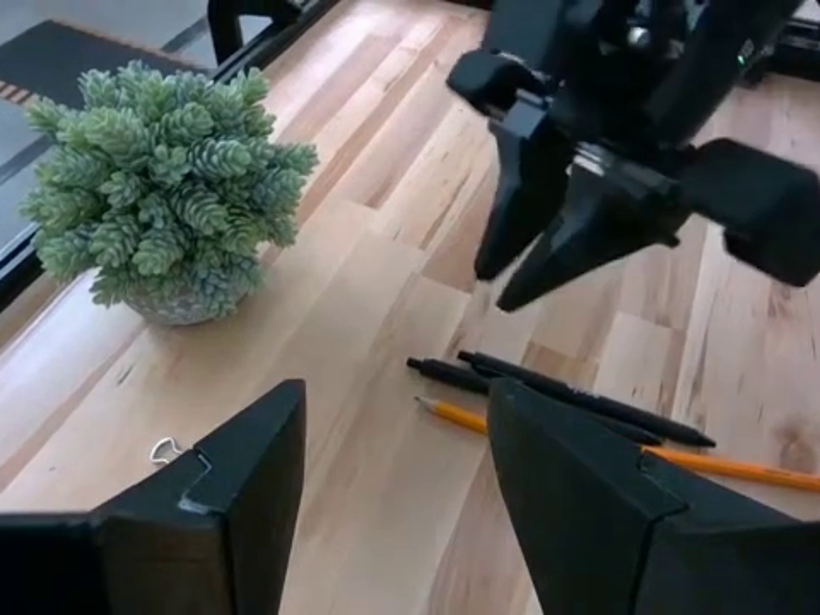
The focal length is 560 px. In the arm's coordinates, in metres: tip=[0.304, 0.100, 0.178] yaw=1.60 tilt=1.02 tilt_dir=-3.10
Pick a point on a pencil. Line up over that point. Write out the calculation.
Pencil: pixel (815, 484)
Where the gripper would land: (389, 602)
Error right in the image ~ 0.223 m
Error up in the image ~ 0.054 m
Image right, in the arm's axes = (cos(yaw), sin(yaw)) = (cos(1.60), sin(1.60)) = (-0.029, 1.000)
Image up, in the arm's axes = (-sin(yaw), cos(yaw)) = (-1.000, -0.029)
Move = error right * image right + error up * image up = 0.223 * (-0.029, 1.000) + 0.054 * (-1.000, -0.029) = (-0.060, 0.221) m
Goal = tip + move = (0.304, 0.100) + (-0.060, 0.221) = (0.244, 0.321) m
Distance to move = sqrt((-0.060)**2 + 0.221**2) = 0.229 m
Lined up to begin with (within 0.02 m)? 0.229 >= 0.02, so no
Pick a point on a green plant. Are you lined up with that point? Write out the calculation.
Green plant: pixel (169, 188)
Where the gripper would land: (389, 602)
Error right in the image ~ -0.105 m
Error up in the image ~ 0.163 m
Image right, in the arm's axes = (cos(yaw), sin(yaw)) = (cos(1.60), sin(1.60)) = (-0.029, 1.000)
Image up, in the arm's axes = (-sin(yaw), cos(yaw)) = (-1.000, -0.029)
Move = error right * image right + error up * image up = -0.105 * (-0.029, 1.000) + 0.163 * (-1.000, -0.029) = (-0.160, -0.110) m
Goal = tip + move = (0.304, 0.100) + (-0.160, -0.110) = (0.144, -0.010) m
Distance to move = sqrt((-0.160)**2 + (-0.110)**2) = 0.194 m
Lined up (within 0.02 m)? 0.194 >= 0.02, so no
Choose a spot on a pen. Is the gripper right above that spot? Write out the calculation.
Pen: pixel (670, 429)
Where the gripper would land: (389, 602)
Error right in the image ~ 0.158 m
Error up in the image ~ 0.084 m
Image right, in the arm's axes = (cos(yaw), sin(yaw)) = (cos(1.60), sin(1.60)) = (-0.029, 1.000)
Image up, in the arm's axes = (-sin(yaw), cos(yaw)) = (-1.000, -0.029)
Move = error right * image right + error up * image up = 0.158 * (-0.029, 1.000) + 0.084 * (-1.000, -0.029) = (-0.089, 0.156) m
Goal = tip + move = (0.304, 0.100) + (-0.089, 0.156) = (0.215, 0.256) m
Distance to move = sqrt((-0.089)**2 + 0.156**2) = 0.180 m
Lined up (within 0.02 m)? 0.180 >= 0.02, so no
